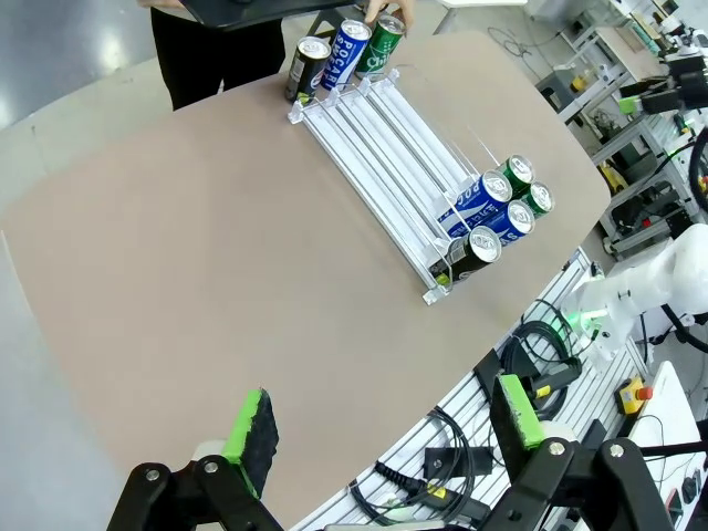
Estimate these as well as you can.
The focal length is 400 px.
1. I want the depth gap: how far behind the surface at (341, 499) is the surface at (617, 416), in cm? Number only.
27.5
2. Work out how far the surface at (246, 260) is from the camera's viewpoint. I need it in cm. Number only.
52.8
3. Find the depth of the surface at (435, 446). I need it in cm. Number only.
68.7
4. Depth estimate for the surface at (676, 446), please. I need it in cm. Number only.
43.0
5. The surface at (341, 499) and the surface at (246, 260): distance, in cm? Number only.
41.9
6. What's the distance from my viewpoint to the surface at (444, 469), in cm? Number only.
65.9
